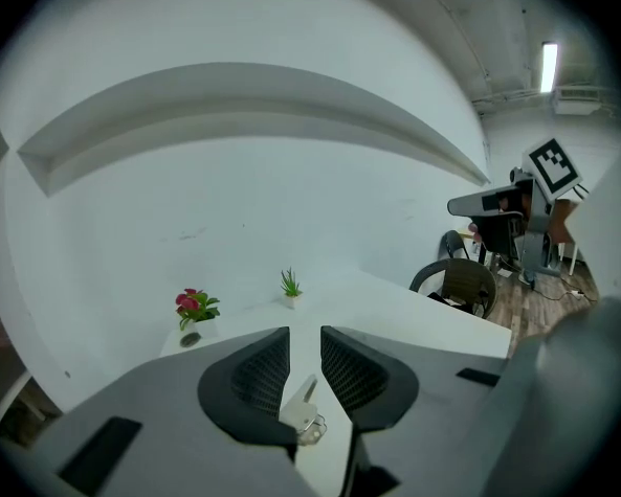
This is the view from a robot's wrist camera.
### Looking at this photo, is pixel (416,161) farther from the camera than pixel (404,122)? Reply YES or NO.
YES

### How much distance lies between pixel (416,161) and pixel (194,296), point to point? Spell it out.
one thousand three hundred eighty-two millimetres

### Pixel (438,152) — depth? Spell it out.
one thousand seventy-nine millimetres

### Need the camera-distance difference: pixel (283,114) minus pixel (194,296). Spell it out.
one hundred thirty millimetres

### Please estimate how far pixel (404,122) lies from pixel (283,114). Spell it out.
six hundred ninety-two millimetres

### What's the length of the vector from pixel (267,236) to pixel (189,148)? Spell it out.
three hundred ninety-five millimetres

### How far back from the lens is pixel (267,236)? Spell it out.
five hundred thirty-three millimetres

### Pixel (189,148) is how far from the camera? Spell it out.
three hundred seventy-two millimetres

